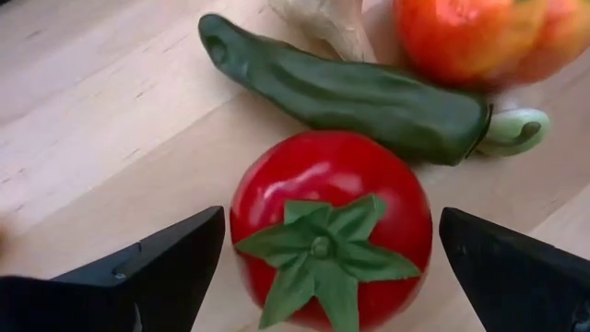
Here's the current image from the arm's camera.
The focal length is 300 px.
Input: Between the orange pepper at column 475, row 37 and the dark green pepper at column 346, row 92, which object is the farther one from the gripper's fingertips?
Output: The orange pepper.
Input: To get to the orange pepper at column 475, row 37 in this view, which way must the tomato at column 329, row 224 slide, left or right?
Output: Right.
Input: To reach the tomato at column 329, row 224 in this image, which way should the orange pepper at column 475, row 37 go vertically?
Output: Down.
